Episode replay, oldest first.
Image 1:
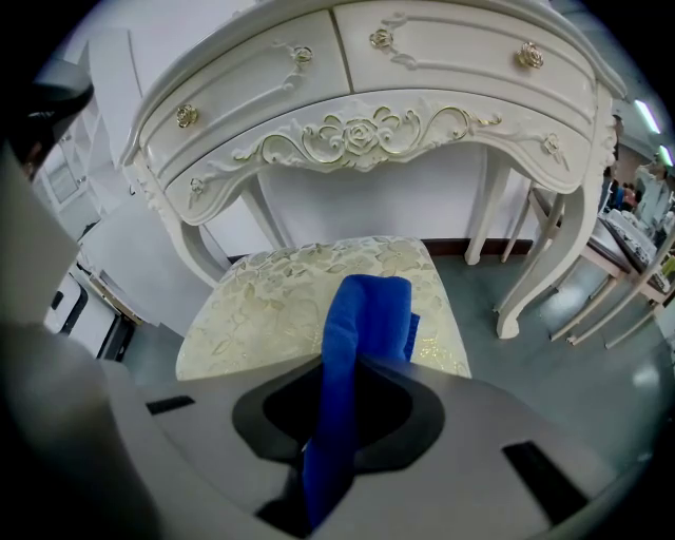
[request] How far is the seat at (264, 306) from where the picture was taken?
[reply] The seat at (264, 306) appears at a camera distance of 16.9 cm.
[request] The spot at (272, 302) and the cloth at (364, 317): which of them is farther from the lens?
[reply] Out of the spot at (272, 302) and the cloth at (364, 317), the one further from the camera is the spot at (272, 302).
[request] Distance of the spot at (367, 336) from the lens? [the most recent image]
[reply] Seen from the camera, the spot at (367, 336) lies at a depth of 10.8 cm.
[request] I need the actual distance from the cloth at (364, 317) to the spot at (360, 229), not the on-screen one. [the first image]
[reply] The vector from the cloth at (364, 317) to the spot at (360, 229) has a length of 65.6 cm.
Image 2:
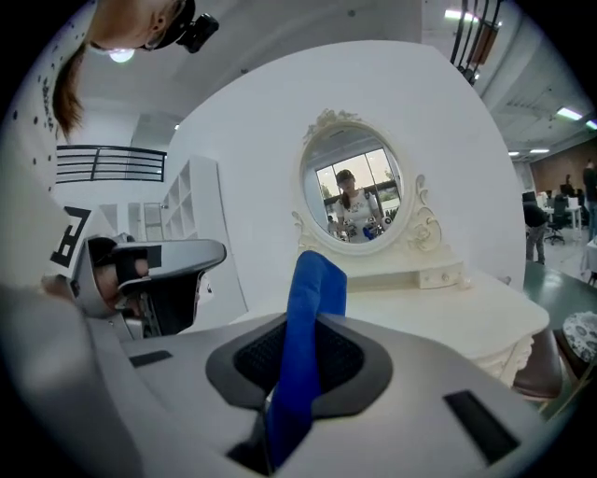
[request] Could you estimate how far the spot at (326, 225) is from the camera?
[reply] The spot at (326, 225) has a depth from the camera of 67.9 cm.
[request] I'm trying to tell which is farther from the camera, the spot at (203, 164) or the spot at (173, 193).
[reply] In terms of distance to the camera, between the spot at (203, 164) and the spot at (173, 193) the larger belongs to the spot at (173, 193).
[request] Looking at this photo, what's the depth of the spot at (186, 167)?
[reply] The distance between the lens and the spot at (186, 167) is 94.4 cm.
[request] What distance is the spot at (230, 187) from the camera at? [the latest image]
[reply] Along the camera's viewing axis, the spot at (230, 187) is 101.0 cm out.
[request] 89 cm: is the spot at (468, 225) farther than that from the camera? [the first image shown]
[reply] No.
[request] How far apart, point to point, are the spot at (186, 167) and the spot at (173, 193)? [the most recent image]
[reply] Measured point to point, the spot at (186, 167) and the spot at (173, 193) are 48.2 cm apart.
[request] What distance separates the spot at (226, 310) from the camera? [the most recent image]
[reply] The camera's distance to the spot at (226, 310) comes out to 95.9 cm.
